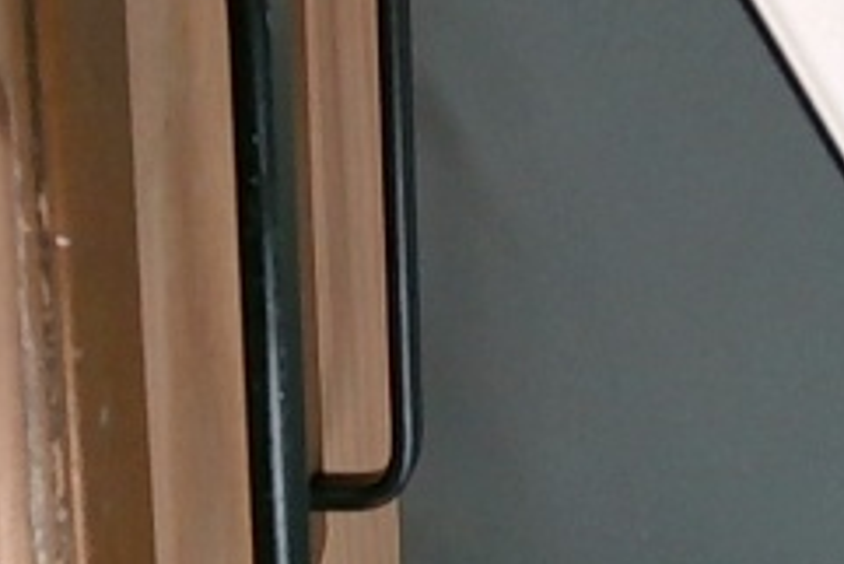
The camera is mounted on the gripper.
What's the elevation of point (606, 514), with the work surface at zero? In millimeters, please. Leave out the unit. 0
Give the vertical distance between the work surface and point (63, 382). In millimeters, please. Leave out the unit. 288
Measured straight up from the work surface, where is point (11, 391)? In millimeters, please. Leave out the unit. 294
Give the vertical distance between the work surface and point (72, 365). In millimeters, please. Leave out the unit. 287
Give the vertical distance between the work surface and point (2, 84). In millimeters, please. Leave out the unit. 293
